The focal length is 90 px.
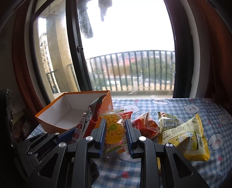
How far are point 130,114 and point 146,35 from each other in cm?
53.0

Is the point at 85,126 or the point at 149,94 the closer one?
the point at 85,126

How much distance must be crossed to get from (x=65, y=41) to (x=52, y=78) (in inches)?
43.83

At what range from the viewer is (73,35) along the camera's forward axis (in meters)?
0.49

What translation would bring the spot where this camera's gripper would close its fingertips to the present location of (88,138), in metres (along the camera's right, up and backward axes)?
(-0.027, -0.001, 0.052)

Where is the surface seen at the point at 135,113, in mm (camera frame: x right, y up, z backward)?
(90, -62, -386)

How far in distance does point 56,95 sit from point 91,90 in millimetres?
1233

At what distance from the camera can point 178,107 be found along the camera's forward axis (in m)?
0.36

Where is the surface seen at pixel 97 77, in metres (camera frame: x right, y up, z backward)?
(-0.148, 0.181, -0.717)

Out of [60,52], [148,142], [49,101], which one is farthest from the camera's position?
[60,52]

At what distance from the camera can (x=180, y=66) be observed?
45.6 centimetres

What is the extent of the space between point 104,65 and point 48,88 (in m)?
1.00

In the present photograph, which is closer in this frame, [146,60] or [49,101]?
[146,60]

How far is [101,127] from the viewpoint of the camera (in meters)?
0.10

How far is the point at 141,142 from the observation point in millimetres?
72

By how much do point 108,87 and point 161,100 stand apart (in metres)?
0.45

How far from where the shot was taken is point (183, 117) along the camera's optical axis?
0.30 meters

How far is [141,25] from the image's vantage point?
0.42m

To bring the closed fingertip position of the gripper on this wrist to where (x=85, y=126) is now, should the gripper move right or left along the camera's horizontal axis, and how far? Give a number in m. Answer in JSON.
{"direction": "left", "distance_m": 0.050}

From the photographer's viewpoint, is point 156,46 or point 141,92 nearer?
point 156,46

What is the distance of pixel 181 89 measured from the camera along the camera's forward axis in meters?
0.52

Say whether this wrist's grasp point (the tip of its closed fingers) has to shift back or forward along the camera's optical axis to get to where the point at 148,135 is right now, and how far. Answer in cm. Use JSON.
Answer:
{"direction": "forward", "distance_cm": 9.3}

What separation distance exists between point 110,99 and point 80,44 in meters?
0.55

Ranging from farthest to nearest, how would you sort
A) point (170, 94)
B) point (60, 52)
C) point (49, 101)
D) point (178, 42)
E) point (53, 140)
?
point (60, 52) > point (49, 101) > point (170, 94) > point (178, 42) > point (53, 140)

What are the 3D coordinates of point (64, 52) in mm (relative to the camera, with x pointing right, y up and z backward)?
(-1314, 1220, -1808)

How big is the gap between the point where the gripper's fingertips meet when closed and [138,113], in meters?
0.27

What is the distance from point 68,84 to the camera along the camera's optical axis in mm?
2191
